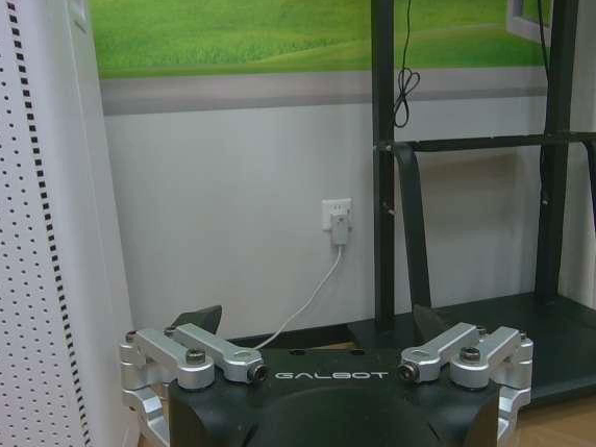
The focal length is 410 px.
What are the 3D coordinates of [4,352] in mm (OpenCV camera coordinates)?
(-388, 171, 541)

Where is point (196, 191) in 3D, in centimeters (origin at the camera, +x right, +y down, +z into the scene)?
(-26.3, -8.4, 106.4)

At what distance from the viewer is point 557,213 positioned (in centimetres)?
115.1

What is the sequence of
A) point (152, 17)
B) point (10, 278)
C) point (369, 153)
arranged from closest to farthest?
point (10, 278) < point (152, 17) < point (369, 153)

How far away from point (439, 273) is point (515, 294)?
27.0cm

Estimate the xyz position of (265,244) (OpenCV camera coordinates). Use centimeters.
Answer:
(-9.0, 5.7, 112.8)

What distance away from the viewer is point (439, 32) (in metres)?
1.105

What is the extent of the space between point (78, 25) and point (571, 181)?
4.224ft

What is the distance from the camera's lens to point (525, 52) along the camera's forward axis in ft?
3.826

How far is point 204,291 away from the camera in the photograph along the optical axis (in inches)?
44.14

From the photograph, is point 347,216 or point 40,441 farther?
point 347,216

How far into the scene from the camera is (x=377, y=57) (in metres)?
0.953

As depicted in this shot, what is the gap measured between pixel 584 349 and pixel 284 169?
85.4cm

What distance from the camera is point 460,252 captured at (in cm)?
125.7

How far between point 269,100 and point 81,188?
587 mm

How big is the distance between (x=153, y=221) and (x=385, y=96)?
25.76 inches

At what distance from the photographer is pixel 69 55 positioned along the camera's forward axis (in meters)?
0.578

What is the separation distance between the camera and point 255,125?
1060 mm

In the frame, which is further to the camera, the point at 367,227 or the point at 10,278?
the point at 367,227

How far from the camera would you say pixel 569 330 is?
1.062 metres

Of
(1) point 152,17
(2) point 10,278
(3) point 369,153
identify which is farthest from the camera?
(3) point 369,153

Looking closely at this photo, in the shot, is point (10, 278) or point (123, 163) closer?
point (10, 278)

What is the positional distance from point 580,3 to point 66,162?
4.390ft
